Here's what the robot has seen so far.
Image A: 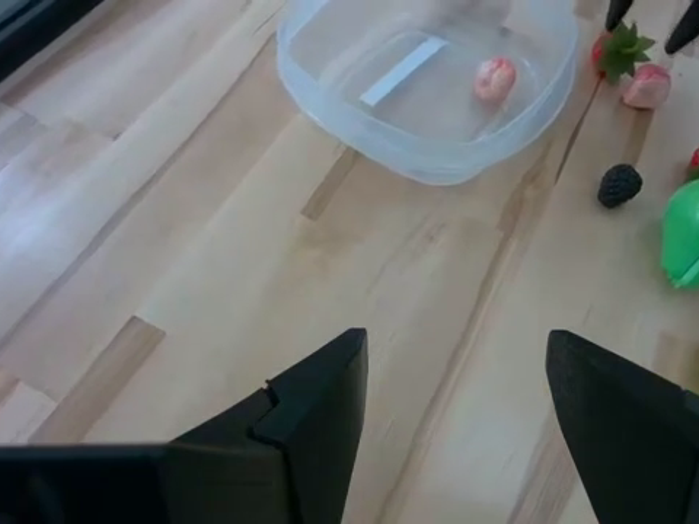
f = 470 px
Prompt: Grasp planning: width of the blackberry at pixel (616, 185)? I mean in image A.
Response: It measures about 1.1 inches.

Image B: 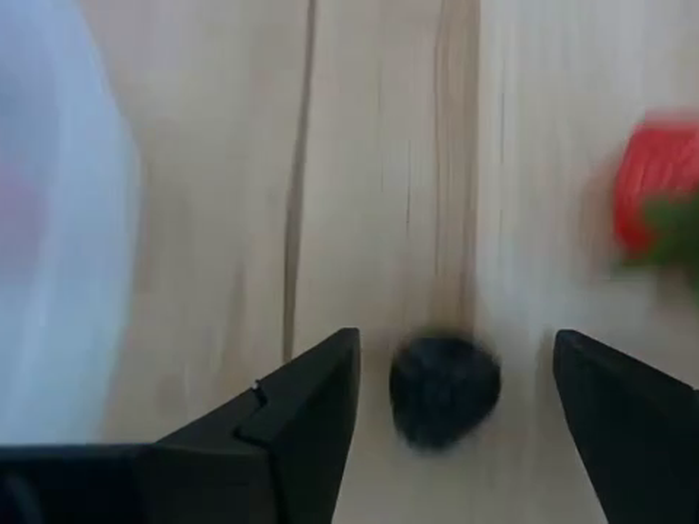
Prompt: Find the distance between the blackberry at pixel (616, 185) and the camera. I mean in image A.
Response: Estimated at 11.2 inches.

